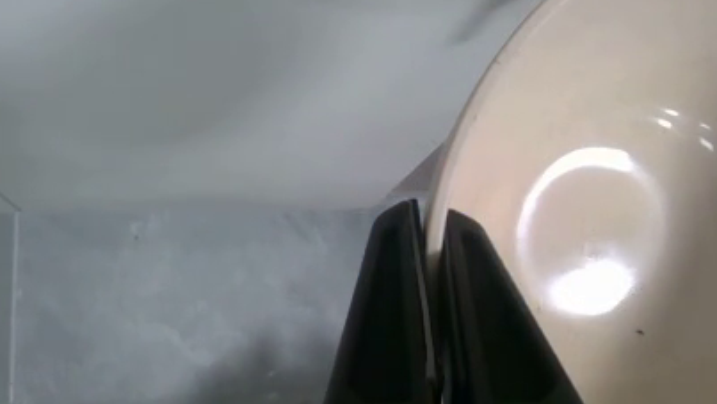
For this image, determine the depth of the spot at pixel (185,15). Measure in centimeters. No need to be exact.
The camera is 33 cm from the spot at pixel (185,15).

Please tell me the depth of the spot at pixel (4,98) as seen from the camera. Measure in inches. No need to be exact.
16 in.

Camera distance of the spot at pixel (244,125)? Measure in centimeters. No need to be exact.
Approximately 48 cm.

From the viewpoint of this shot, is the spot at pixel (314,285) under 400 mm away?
no

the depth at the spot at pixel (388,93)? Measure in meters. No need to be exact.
Approximately 0.44 m.

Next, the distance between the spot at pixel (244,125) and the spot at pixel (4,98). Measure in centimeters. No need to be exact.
They're about 16 cm apart.

